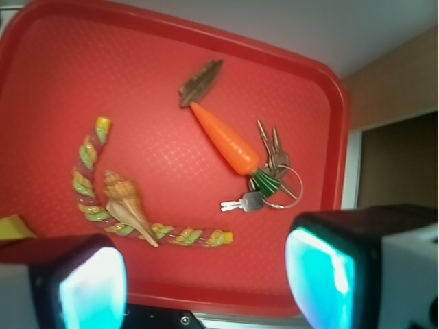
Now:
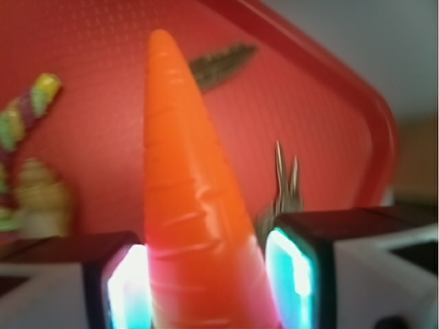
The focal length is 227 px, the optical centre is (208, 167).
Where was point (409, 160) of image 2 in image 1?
[358, 105]
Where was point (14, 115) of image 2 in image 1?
[89, 147]
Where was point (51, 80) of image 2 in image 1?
[105, 119]
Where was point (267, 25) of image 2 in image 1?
[228, 44]
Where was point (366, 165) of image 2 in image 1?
[329, 119]
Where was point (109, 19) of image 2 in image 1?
[126, 71]
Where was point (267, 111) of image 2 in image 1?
[245, 101]
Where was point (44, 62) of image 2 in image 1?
[94, 110]
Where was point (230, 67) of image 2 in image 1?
[211, 80]
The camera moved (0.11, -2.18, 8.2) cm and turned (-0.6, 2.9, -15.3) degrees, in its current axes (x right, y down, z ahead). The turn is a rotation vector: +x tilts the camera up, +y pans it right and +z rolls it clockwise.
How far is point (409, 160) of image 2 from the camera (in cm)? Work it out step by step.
Same point in image 1: (358, 105)
Lens distortion: too large to triangulate
Depth by eye ~ 18.6 cm
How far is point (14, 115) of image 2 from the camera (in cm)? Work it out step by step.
Same point in image 1: (89, 147)
Lens distortion: too large to triangulate
Depth by eye ~ 12.6 cm
